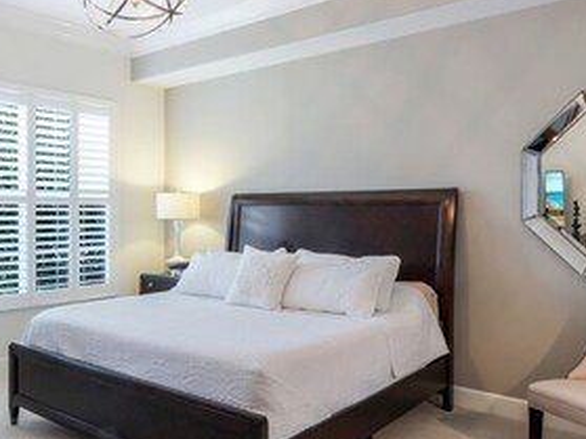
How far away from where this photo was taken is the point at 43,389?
3136 millimetres

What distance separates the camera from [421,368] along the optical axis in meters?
3.69

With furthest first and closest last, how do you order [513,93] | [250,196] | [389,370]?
[250,196] > [513,93] > [389,370]

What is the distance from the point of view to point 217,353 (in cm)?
257

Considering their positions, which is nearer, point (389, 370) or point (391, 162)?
point (389, 370)

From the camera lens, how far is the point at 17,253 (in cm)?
443

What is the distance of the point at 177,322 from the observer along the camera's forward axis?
3.20m

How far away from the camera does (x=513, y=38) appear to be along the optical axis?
3.99 m

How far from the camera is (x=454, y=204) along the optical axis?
415 centimetres

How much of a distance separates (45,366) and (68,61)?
2.82 m

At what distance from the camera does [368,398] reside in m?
3.11

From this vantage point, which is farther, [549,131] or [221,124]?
[221,124]

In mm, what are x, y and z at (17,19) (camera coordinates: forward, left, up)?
(4334, 2178, 1573)

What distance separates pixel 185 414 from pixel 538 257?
8.19 feet

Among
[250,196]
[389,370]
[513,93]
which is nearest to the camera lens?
[389,370]

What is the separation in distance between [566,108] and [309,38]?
172 cm

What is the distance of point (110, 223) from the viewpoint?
5.20 m

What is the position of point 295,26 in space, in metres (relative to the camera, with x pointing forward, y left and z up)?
(4.39, 0.02, 1.42)

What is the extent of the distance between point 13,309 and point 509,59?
13.2 ft

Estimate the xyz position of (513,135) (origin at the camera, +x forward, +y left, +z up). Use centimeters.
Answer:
(400, -136, 53)

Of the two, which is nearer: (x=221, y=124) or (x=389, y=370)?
(x=389, y=370)

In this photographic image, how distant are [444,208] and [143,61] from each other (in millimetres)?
3037

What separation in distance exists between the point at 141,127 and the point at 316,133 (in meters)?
1.83
